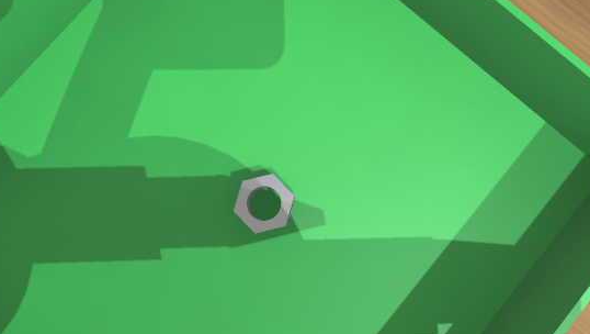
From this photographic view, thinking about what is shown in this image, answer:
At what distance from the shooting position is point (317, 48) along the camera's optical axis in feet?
0.614

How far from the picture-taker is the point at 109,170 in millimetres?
185

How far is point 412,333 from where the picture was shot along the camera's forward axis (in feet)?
0.584

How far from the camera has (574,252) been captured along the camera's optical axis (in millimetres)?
159

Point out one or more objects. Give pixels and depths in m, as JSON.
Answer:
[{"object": "nut", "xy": [247, 195], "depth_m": 0.175}, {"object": "tray", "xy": [204, 85], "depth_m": 0.187}]

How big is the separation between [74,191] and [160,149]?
0.095 feet

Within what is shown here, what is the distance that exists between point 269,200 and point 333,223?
0.021 meters

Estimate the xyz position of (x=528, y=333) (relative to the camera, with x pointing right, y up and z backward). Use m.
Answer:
(0.061, -0.044, -0.149)

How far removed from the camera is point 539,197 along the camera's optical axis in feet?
0.592

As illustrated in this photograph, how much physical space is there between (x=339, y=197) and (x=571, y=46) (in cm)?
9.3

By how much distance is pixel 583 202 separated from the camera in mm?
178

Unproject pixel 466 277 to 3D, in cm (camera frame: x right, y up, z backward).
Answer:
(5.4, -3.5, -17.9)

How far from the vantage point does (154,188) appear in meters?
0.185

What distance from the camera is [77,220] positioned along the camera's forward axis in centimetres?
18.4
